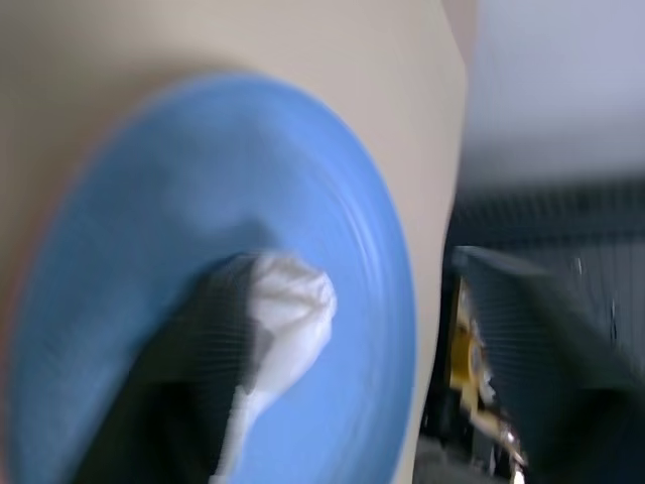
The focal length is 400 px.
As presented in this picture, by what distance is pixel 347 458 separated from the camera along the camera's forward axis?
0.197 m

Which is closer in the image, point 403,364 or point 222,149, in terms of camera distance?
point 222,149

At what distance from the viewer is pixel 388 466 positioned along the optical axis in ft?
0.713

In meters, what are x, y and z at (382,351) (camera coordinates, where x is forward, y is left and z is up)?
(0.230, -0.038, -0.064)

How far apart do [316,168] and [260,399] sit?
107 mm

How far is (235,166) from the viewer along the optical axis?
152 mm

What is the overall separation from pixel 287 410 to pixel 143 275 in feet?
0.281

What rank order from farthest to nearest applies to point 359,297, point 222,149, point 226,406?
point 359,297 > point 222,149 > point 226,406

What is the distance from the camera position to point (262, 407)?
0.488ft

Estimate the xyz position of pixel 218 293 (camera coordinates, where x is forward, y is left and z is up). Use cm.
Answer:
(8.0, 2.0, -1.1)

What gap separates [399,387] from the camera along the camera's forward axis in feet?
0.775

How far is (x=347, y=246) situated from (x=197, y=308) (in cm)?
14.6

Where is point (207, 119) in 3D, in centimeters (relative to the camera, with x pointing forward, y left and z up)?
(13.8, 3.8, 4.2)

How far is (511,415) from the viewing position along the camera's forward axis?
3.00 inches

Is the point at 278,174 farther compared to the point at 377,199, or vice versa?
the point at 377,199

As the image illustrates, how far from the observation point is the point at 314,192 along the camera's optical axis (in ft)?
0.637

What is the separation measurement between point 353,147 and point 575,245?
2.889 feet

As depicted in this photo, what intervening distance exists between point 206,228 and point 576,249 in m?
0.978

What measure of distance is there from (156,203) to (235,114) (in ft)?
0.156

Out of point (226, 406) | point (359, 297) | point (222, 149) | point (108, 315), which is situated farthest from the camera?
point (359, 297)

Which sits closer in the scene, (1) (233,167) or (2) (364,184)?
(1) (233,167)

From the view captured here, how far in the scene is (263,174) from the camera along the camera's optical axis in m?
0.166

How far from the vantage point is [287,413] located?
164 mm
